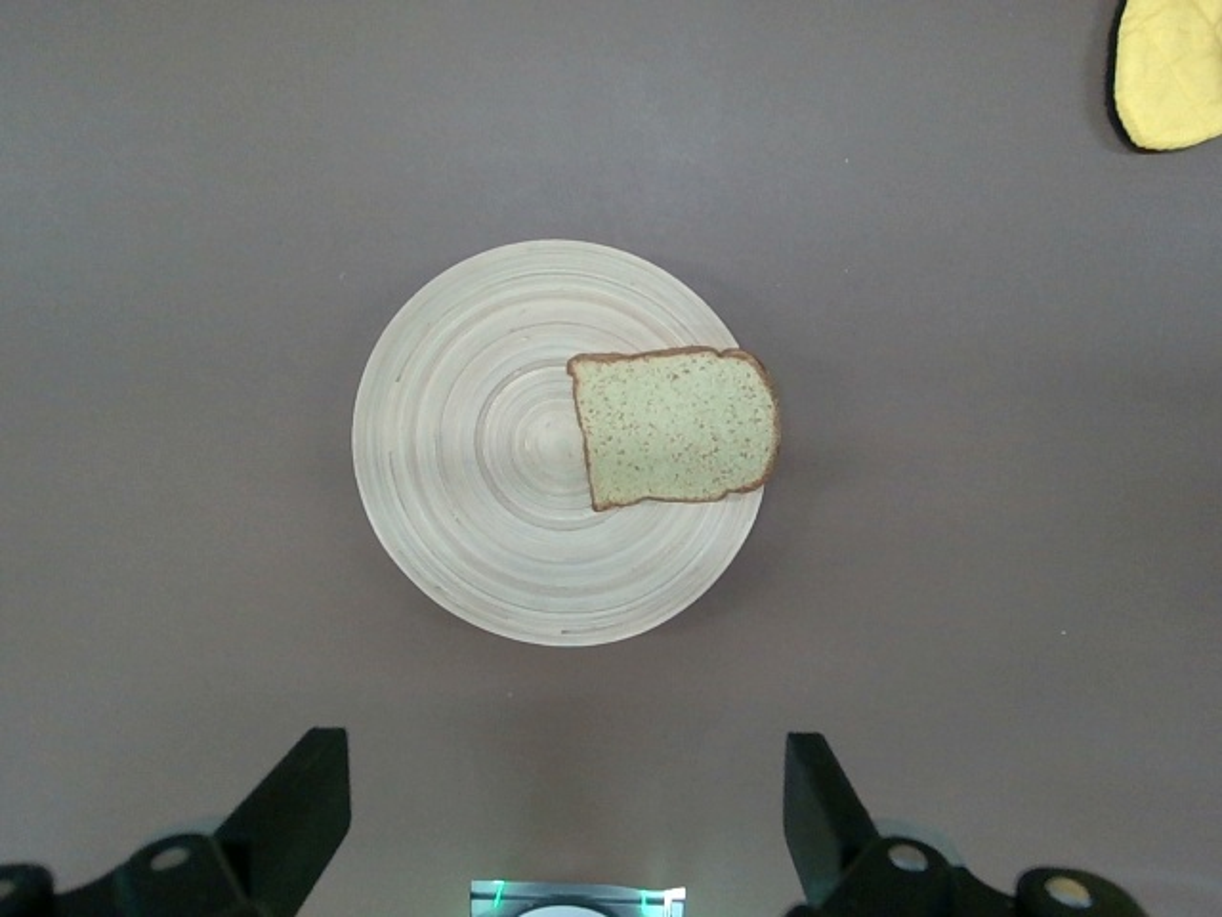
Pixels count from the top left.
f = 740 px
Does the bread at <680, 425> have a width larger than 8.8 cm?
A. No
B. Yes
B
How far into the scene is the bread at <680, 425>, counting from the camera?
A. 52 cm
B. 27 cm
A
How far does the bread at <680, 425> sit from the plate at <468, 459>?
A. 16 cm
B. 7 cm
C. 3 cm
A
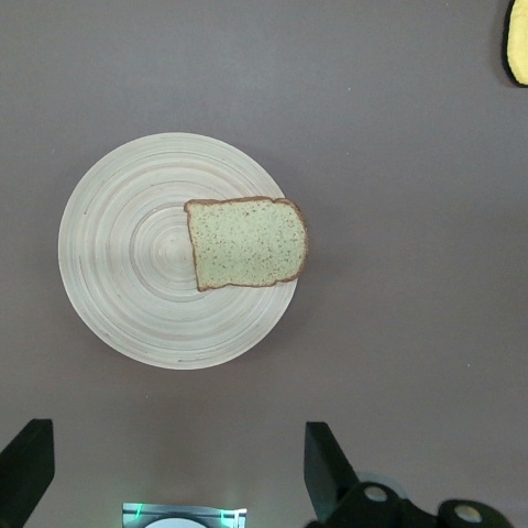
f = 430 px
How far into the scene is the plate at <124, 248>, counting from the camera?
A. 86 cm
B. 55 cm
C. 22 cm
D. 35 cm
B
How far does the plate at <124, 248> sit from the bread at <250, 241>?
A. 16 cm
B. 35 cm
A
